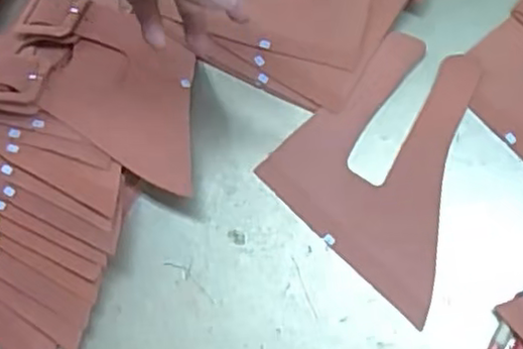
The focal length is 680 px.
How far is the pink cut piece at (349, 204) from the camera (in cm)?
49.0
